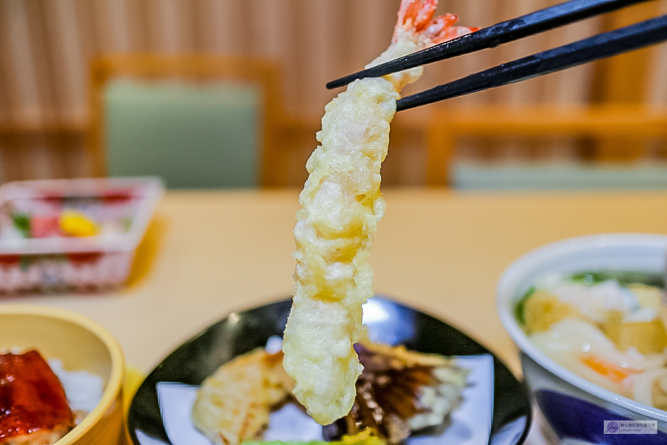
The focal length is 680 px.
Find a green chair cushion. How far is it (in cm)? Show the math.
Position in the image: (183, 132)
Edges: (105, 121), (258, 141)
Apparent size = sqrt((258 - 105)^2 + (141 - 121)^2) = 154 px
True size: about 36.0 cm
Distance = focal length * true size / apparent size = 680 * 36.0 / 154 = 159.0 cm
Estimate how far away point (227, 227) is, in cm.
125.2
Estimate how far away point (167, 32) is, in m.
2.001
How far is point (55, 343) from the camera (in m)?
0.844
